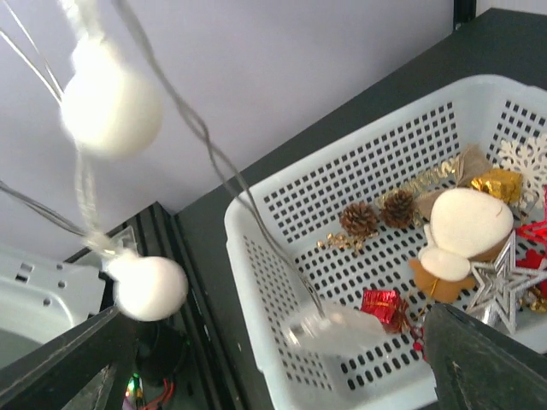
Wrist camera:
Sideways adjustment for the basket @ (x=249, y=257) in centimeters? Return JSON. Use signs: + is left. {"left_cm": 2.9}
Left or right: which way must the jaws travel to line up with the silver star @ (x=500, y=286)? Return JSON. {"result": "right"}
Side of the red gift @ (x=380, y=306) with respect to the end effector: left or right? Return JSON. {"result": "right"}
